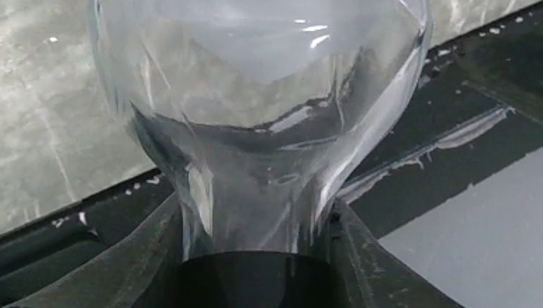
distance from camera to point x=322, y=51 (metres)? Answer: 0.115 metres.
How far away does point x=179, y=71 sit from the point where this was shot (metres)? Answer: 0.115 metres.
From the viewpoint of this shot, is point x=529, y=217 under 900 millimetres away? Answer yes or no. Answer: Yes.
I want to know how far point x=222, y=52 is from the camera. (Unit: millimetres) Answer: 114 millimetres.
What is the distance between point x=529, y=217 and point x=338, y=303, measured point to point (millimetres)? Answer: 433 millimetres.
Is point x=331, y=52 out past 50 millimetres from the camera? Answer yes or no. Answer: Yes.
